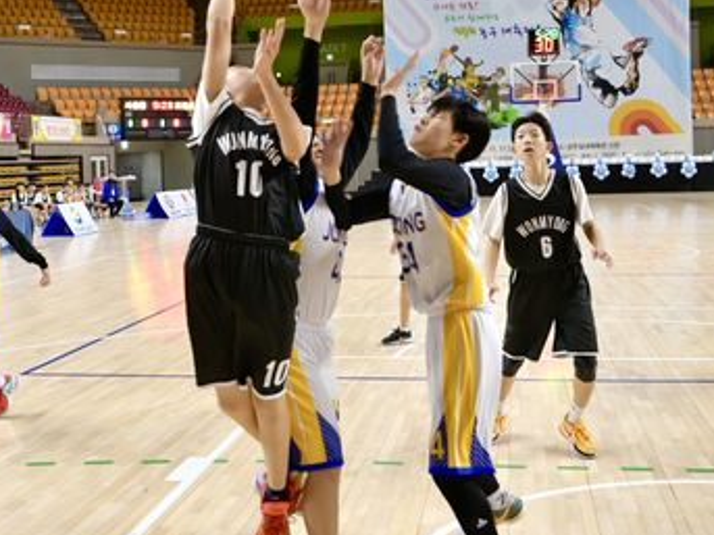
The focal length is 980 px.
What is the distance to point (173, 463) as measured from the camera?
5.20 meters

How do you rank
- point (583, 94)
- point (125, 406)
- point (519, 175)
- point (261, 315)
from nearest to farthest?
point (261, 315), point (519, 175), point (125, 406), point (583, 94)

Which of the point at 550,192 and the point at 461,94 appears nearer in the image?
the point at 461,94

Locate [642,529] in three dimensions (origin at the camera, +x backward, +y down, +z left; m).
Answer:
(-4.16, 1.06, -1.16)

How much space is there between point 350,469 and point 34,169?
23.7m

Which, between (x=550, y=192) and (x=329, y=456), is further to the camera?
(x=550, y=192)

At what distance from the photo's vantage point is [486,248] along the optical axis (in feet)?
17.5

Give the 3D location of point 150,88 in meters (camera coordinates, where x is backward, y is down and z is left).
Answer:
(-32.52, -6.02, 6.94)

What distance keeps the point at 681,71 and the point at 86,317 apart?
18324 mm

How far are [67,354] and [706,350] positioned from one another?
518 cm

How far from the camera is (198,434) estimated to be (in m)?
5.76

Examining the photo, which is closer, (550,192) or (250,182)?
(250,182)

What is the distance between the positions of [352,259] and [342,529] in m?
11.4

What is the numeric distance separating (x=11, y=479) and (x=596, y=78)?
21.6 meters

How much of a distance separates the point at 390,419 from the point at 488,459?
2.78 metres

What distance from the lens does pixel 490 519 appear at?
3.26 meters

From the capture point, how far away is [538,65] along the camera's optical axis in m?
24.4

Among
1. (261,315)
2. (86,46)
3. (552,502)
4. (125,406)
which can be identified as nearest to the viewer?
(261,315)

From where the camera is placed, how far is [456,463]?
3.22 meters

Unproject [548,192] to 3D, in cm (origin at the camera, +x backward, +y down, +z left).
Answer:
(-511, -39, -99)

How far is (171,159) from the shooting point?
33.1 m

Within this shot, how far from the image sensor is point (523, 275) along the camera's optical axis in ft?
17.1

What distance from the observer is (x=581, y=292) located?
528cm
